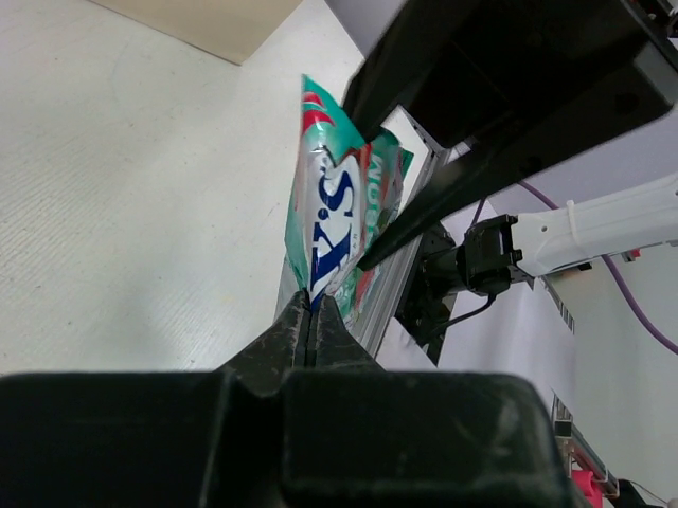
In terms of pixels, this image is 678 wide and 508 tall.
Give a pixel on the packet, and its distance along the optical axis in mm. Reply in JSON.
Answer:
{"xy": [337, 206], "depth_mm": 140}

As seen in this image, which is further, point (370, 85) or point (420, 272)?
point (420, 272)

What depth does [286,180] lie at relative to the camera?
0.46 m

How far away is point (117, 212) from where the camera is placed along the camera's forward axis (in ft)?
1.06

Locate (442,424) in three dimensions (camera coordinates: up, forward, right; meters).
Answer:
(-0.013, 0.032, 0.009)

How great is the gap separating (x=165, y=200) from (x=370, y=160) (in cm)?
25.1

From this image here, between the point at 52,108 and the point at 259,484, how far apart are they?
0.35 meters

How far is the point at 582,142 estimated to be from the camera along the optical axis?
14.0 centimetres

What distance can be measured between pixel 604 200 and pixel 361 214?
1.279 feet

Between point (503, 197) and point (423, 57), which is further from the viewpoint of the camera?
point (503, 197)

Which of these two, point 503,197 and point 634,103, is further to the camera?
point 503,197

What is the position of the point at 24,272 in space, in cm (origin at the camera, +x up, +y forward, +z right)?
(-1.0, 27.1, -20.2)

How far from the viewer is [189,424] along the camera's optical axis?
33 millimetres

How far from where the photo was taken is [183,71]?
1.309ft

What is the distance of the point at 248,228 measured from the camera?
408mm

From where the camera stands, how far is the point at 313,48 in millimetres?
553

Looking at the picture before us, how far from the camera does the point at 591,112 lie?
132 mm

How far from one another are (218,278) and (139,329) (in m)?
0.08
